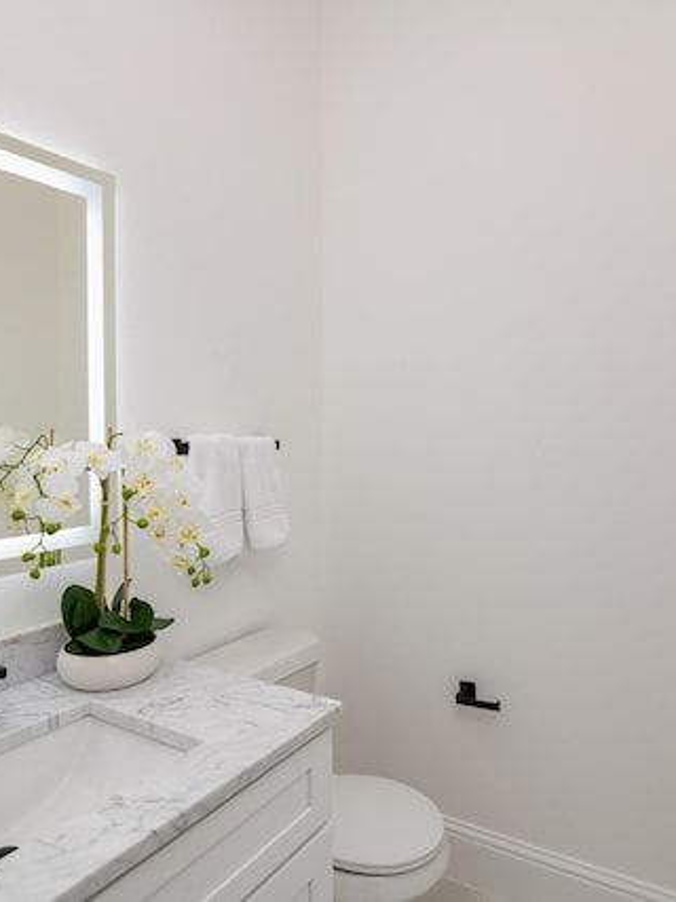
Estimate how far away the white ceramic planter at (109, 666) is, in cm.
111.9
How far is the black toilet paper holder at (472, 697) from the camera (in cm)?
173.8
